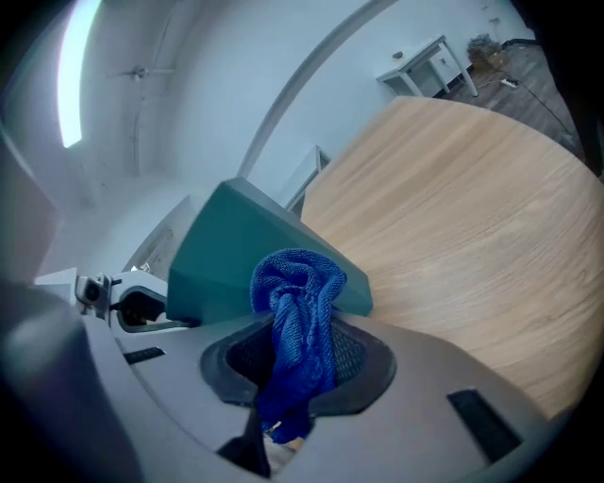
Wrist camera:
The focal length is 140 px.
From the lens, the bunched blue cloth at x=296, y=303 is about 8.6 centimeters away.
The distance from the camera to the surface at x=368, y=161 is 46.3 centimeters.
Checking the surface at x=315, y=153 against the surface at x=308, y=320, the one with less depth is the surface at x=308, y=320.
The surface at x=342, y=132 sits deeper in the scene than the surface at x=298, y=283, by 150.3 centimeters.
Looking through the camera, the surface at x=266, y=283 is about 10.1 centimeters away.
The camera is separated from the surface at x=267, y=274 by 10.4 centimeters.
